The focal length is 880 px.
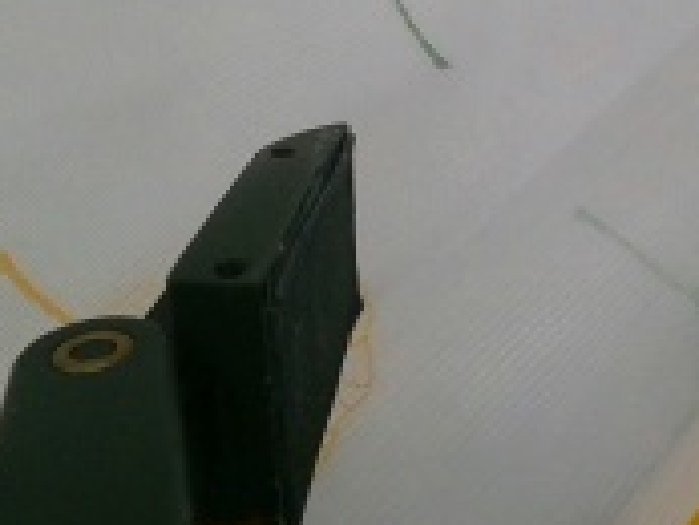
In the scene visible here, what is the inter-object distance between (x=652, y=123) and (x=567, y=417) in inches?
2.48

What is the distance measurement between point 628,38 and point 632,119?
1.9 centimetres

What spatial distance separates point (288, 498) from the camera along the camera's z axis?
0.08m

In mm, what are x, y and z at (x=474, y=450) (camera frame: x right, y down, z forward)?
(22, 32, 151)

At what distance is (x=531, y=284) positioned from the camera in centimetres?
16.0

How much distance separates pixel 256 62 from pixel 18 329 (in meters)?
0.06

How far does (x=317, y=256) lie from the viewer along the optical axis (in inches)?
3.61

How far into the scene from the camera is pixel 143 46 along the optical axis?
163 millimetres

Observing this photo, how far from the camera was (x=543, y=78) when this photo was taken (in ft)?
0.56

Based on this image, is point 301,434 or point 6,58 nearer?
point 301,434

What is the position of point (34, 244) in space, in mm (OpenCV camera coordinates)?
(-50, -3, 152)

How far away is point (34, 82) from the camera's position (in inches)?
6.26

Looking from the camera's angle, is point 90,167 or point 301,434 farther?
point 90,167

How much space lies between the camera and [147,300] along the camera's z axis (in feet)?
0.50

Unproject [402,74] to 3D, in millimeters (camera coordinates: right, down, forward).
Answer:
(10, -36, 168)

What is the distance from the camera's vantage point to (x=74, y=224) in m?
0.15

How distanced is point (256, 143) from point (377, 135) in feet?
0.07

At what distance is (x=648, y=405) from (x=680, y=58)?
74mm

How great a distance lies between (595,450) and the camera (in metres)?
0.15

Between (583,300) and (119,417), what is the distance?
0.365 feet
